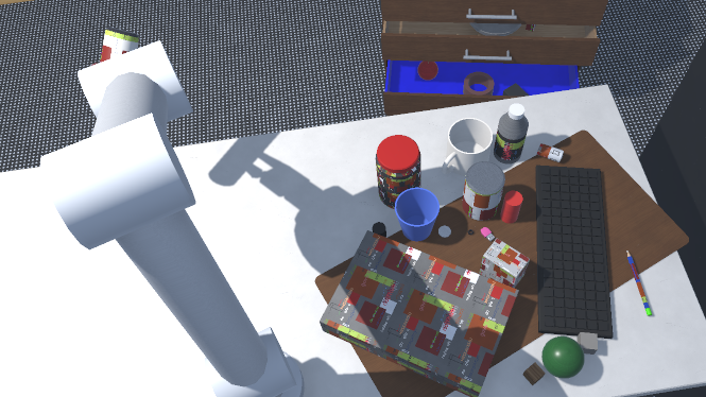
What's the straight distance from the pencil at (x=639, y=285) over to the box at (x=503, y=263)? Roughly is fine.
27 cm
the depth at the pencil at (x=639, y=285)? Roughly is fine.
117 cm
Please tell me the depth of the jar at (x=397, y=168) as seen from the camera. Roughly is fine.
117 cm
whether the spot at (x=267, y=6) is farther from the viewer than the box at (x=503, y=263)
yep
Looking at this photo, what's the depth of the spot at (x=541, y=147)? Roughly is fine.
132 cm
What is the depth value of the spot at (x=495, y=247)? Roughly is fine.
115 cm
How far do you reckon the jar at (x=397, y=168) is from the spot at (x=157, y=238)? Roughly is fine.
57 cm
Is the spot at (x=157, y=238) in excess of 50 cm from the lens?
yep
